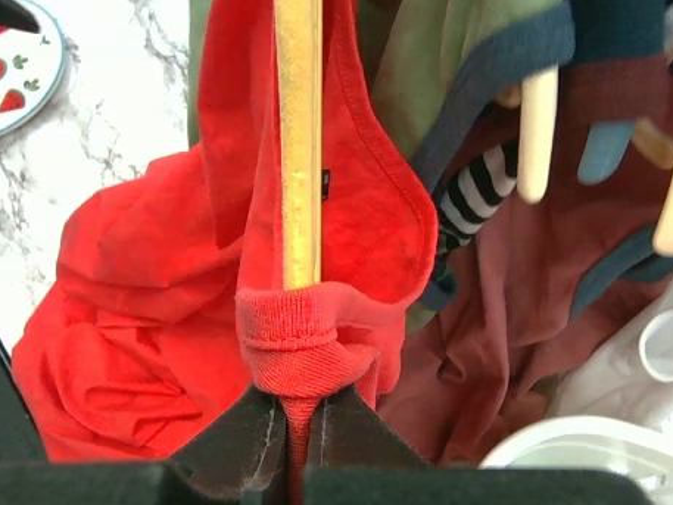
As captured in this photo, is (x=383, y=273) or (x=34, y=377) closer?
(x=383, y=273)

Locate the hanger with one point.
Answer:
(295, 105)

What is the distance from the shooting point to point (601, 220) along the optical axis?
298 mm

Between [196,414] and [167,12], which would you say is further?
[167,12]

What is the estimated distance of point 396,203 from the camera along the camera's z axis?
0.15 meters

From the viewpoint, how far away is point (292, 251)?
10.1cm

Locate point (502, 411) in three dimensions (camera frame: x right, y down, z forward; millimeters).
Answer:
(132, 126, 452)

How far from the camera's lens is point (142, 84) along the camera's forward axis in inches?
26.28

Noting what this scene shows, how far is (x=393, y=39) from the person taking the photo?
25.1 centimetres

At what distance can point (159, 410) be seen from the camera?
19.62 inches

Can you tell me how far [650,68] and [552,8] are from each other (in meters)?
0.03

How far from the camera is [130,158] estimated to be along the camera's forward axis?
24.79 inches

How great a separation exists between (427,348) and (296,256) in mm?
387

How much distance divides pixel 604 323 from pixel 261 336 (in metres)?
0.36

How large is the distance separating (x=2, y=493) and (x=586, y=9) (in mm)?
182

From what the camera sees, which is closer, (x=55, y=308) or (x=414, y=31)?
(x=414, y=31)

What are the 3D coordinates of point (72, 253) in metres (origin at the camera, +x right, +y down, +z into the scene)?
(-0.233, 0.001, 0.508)

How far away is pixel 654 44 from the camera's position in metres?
0.16
